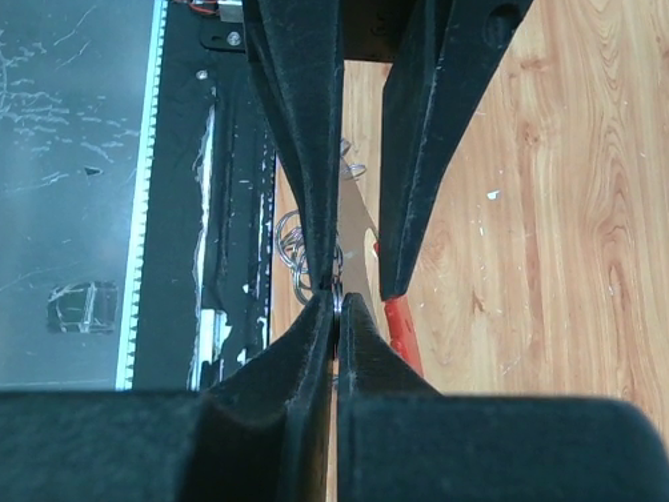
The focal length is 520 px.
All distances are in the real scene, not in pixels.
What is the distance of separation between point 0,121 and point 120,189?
12.9cm

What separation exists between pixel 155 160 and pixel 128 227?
69mm

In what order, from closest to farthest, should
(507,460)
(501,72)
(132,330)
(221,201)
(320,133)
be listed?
1. (507,460)
2. (320,133)
3. (132,330)
4. (221,201)
5. (501,72)

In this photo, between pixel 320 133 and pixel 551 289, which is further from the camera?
pixel 551 289

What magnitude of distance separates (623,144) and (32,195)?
0.612 metres

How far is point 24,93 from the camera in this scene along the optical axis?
50.3 centimetres

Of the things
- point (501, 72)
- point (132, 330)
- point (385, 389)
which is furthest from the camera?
point (501, 72)

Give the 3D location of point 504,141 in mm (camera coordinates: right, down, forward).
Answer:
(184, -118, 549)

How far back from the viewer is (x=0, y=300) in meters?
0.468

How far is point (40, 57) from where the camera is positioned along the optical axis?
0.512 metres

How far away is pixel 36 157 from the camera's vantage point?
494 mm

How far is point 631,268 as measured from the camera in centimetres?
53.6

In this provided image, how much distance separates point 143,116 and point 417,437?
1.758 ft

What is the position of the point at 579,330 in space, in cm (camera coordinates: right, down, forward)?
(25.0, 8.2, 51.7)

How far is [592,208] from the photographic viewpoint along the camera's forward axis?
545 mm

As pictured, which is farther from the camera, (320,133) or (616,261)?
(616,261)

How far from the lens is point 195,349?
0.477m

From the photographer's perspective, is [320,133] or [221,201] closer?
[320,133]

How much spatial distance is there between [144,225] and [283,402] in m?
0.454

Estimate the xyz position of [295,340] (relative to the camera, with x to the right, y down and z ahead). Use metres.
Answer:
(-0.008, 0.018, 0.106)

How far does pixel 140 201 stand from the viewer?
0.496m

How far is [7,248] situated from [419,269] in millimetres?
380

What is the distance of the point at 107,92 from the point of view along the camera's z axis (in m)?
0.512
